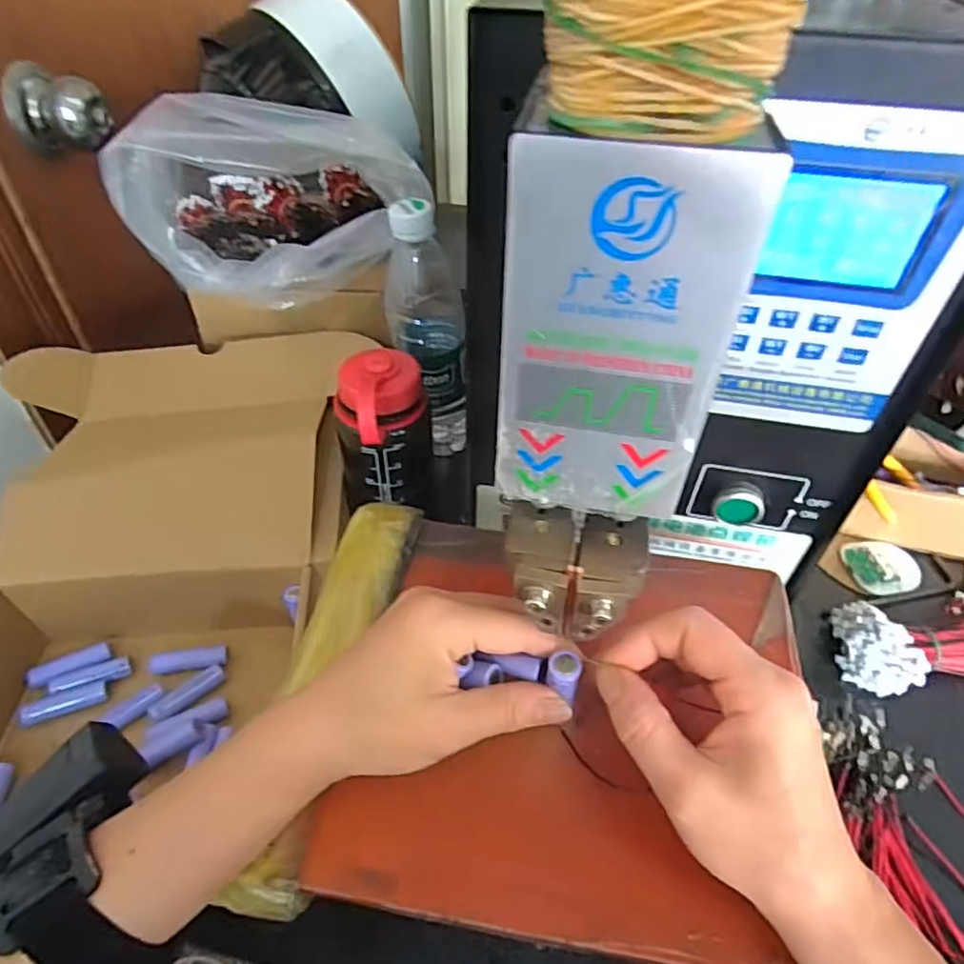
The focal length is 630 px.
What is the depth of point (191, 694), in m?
0.412
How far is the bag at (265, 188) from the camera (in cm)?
52.5
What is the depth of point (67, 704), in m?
0.397
